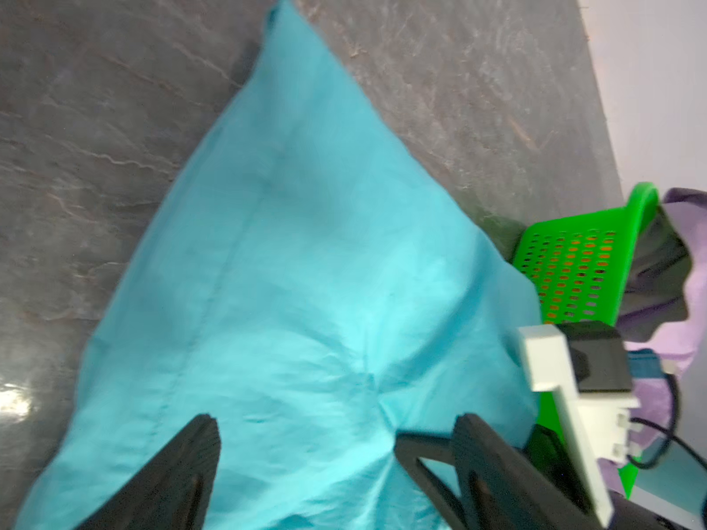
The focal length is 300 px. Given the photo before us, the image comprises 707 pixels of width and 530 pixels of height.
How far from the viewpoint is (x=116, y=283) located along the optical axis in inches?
4.74

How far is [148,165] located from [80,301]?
0.06 metres

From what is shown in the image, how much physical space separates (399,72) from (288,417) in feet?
0.71

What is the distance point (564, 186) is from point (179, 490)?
0.50 metres

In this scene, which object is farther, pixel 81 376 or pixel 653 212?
pixel 653 212

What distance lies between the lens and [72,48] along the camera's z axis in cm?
10.2

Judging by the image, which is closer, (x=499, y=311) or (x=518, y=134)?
(x=499, y=311)

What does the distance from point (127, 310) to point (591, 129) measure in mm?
596

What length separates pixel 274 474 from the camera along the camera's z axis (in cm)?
15.3

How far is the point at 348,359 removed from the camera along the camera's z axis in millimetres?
171

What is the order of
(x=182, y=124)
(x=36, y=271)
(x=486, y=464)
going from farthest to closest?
(x=182, y=124) > (x=36, y=271) > (x=486, y=464)

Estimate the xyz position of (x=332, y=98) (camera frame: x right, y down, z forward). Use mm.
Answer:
(-11, -77, 146)

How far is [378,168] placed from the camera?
0.534 feet

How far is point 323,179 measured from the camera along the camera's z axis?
14.6 centimetres

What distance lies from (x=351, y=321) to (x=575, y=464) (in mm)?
140

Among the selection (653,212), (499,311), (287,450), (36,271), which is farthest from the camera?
(653,212)

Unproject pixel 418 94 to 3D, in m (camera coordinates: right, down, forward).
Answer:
(0.047, -0.117, 0.222)

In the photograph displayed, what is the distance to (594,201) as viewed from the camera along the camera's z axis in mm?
516

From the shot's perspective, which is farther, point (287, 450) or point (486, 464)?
point (287, 450)

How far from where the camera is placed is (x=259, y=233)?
136 millimetres

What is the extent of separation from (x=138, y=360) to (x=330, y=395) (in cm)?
9.6

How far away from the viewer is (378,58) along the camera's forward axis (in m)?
0.19

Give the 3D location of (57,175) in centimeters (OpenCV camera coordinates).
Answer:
(-11.5, -3.3, 10.4)
